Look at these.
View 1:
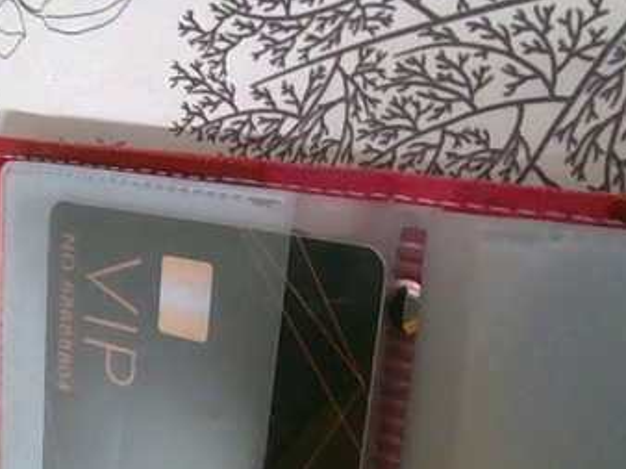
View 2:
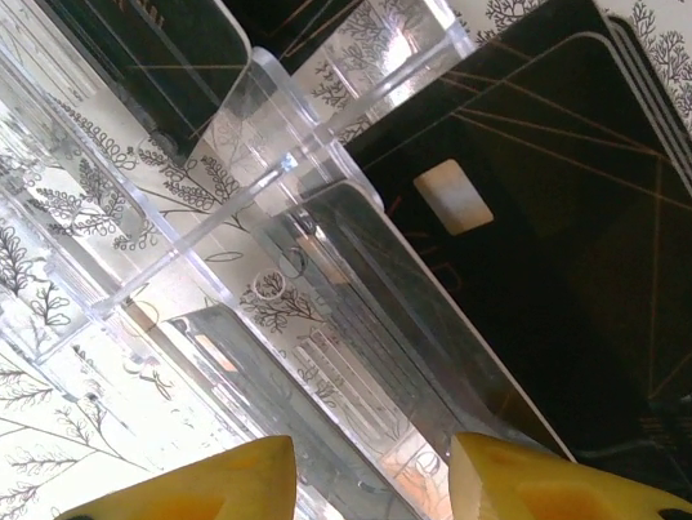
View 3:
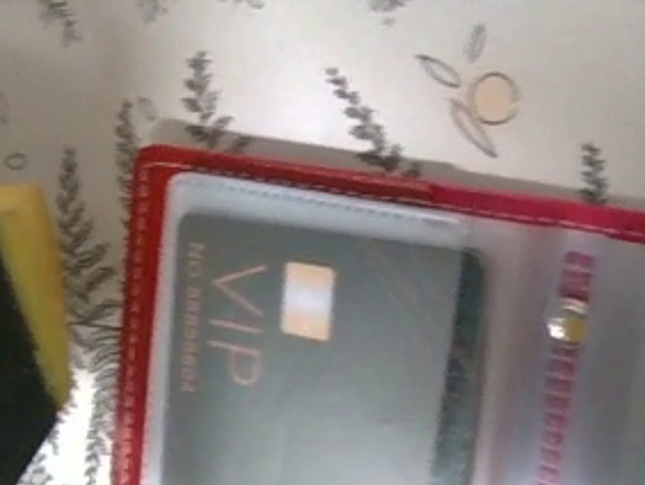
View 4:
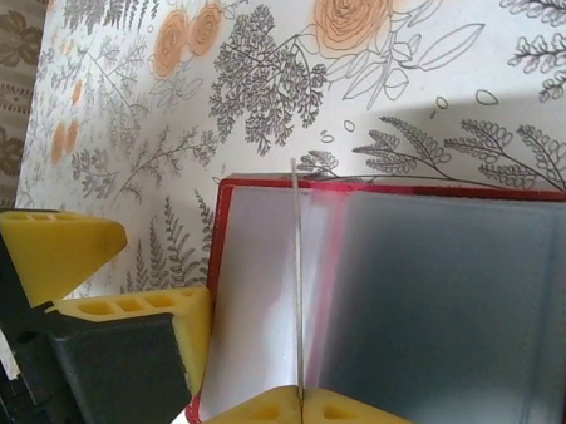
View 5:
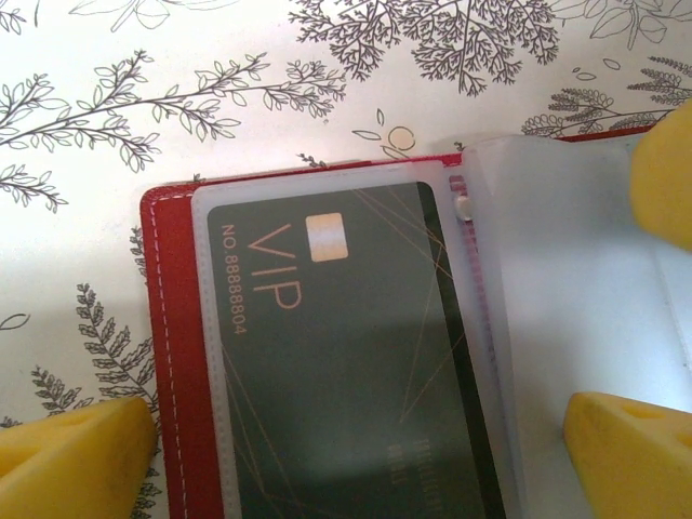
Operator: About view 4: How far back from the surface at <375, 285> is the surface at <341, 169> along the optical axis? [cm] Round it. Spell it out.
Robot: three centimetres
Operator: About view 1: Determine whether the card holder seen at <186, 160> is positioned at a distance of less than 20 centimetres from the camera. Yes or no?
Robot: yes
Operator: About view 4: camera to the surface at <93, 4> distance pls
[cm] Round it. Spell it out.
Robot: forty-two centimetres
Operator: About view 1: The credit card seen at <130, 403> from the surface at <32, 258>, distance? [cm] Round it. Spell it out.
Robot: three centimetres
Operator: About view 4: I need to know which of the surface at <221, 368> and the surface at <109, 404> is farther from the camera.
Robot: the surface at <221, 368>
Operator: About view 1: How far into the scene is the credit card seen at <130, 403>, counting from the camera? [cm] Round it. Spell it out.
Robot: eleven centimetres
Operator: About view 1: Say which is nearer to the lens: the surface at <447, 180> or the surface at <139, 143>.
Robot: the surface at <447, 180>
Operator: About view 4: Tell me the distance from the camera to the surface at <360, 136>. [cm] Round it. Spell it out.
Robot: sixteen centimetres
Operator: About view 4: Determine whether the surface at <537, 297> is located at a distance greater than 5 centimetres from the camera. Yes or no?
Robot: yes
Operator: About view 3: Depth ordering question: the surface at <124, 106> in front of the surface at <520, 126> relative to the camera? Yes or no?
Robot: no
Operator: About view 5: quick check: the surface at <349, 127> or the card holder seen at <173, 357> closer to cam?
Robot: the card holder seen at <173, 357>
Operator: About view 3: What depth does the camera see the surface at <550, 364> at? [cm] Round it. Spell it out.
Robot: twelve centimetres
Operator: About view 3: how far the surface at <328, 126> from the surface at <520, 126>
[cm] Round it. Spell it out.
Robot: three centimetres
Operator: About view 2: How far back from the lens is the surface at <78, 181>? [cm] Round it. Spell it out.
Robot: fourteen centimetres
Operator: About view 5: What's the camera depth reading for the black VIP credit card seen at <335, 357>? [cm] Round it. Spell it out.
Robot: nine centimetres
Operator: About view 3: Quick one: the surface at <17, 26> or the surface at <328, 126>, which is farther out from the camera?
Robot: the surface at <17, 26>
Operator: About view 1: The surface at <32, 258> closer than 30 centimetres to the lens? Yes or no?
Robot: yes
